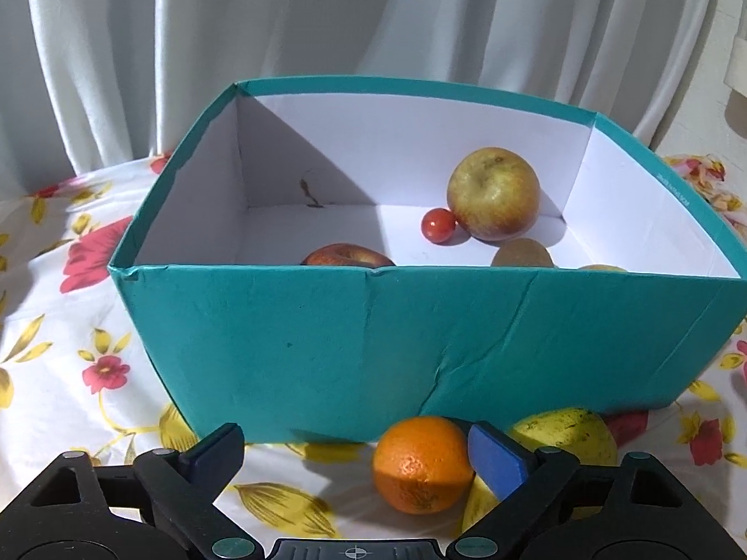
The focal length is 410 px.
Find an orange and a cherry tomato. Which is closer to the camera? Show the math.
Orange: pixel (422, 471), depth ≈ 14.9 cm
Cherry tomato: pixel (437, 224), depth ≈ 28.1 cm
Compare the depths: 14.9 < 28.1
Closer: orange
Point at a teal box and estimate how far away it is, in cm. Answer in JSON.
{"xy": [287, 167], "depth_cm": 29.4}
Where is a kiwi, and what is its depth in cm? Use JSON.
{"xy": [517, 252], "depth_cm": 23.8}
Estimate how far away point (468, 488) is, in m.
0.16
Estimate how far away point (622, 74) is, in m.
0.40
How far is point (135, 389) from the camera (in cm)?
20.2
